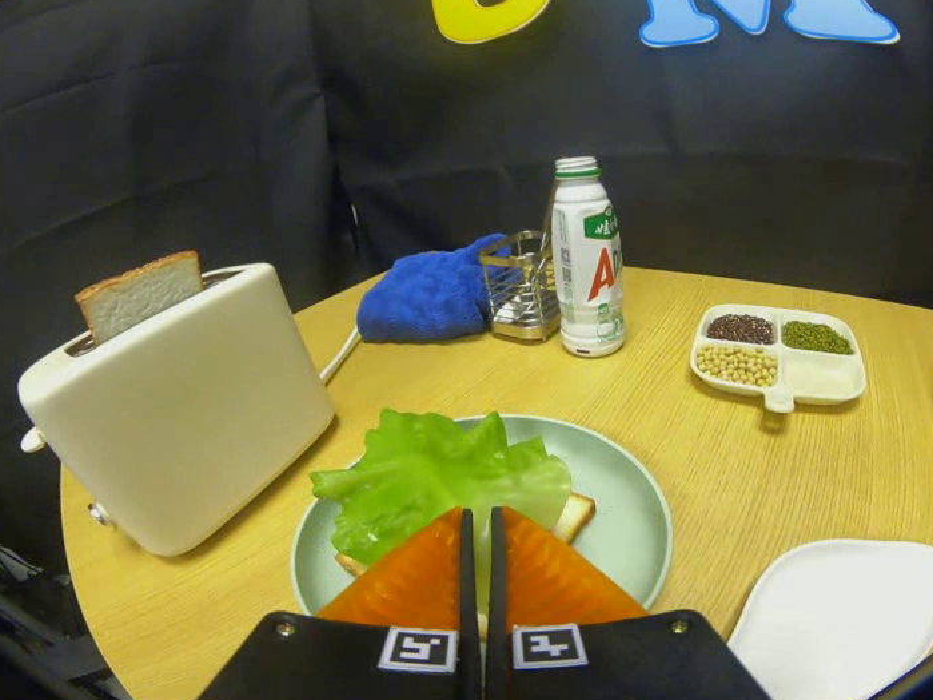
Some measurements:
Tell me the width of the white bottle in the real world.
A. 59 mm
B. 274 mm
C. 127 mm
Answer: A
Taking depth into account, what's the distance between the pale green round plate at pixel (625, 541) and the cream toaster at pixel (180, 408)?
A. 34 mm
B. 68 mm
C. 136 mm
D. 273 mm
Answer: D
What's the distance from my viewpoint to the white tray at pixel (821, 378)?
A. 282 mm
B. 476 mm
Answer: A
Need the closer of the pale green round plate and the white bottle to the camera.
A. the white bottle
B. the pale green round plate
Answer: B
